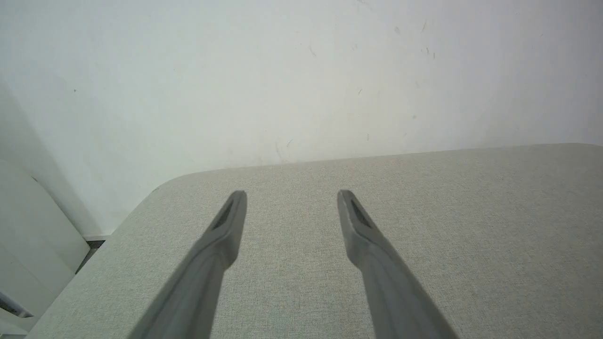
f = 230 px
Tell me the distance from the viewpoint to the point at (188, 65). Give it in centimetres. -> 57.0 centimetres
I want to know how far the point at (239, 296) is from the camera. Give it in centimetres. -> 25.2 centimetres
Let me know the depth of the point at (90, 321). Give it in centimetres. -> 25.1 centimetres
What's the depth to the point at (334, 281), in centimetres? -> 25.3 centimetres
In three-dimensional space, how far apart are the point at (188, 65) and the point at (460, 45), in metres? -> 0.670 metres
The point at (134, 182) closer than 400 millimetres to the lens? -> No
